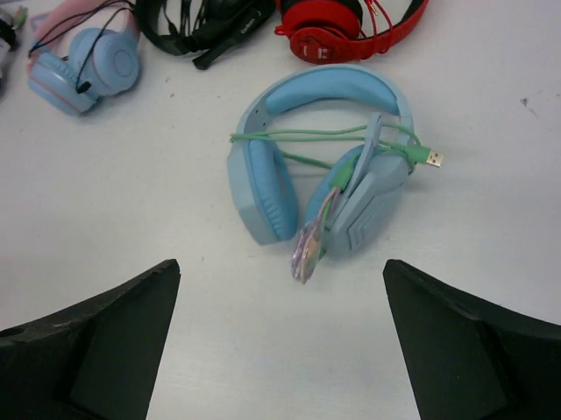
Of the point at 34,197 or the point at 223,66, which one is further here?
the point at 34,197

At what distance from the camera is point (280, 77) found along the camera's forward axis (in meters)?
0.433

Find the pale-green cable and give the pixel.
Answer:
(302, 139)

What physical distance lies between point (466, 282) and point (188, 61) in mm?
438

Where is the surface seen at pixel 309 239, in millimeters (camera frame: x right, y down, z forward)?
(21, 22, 286)

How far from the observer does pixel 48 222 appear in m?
0.474

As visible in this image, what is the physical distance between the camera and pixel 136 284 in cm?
11.1

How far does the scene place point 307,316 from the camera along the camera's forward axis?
365mm

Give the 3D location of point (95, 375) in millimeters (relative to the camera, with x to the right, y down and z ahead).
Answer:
(-46, 40, 83)

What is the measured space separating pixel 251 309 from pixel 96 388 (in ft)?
0.998

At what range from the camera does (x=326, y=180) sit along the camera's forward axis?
298 mm

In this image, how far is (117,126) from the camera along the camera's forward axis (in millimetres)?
479

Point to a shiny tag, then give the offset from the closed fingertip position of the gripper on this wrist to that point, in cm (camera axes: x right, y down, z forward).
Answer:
(308,250), offset (2.2, 0.8, 13.7)

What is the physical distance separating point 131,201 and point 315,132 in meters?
0.253

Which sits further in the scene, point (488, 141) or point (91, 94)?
point (91, 94)

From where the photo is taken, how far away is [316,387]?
1.141ft

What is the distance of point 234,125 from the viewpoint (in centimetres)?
43.5

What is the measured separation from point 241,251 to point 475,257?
0.246 meters

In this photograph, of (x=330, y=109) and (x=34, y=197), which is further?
(x=34, y=197)

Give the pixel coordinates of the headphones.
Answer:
(263,187)
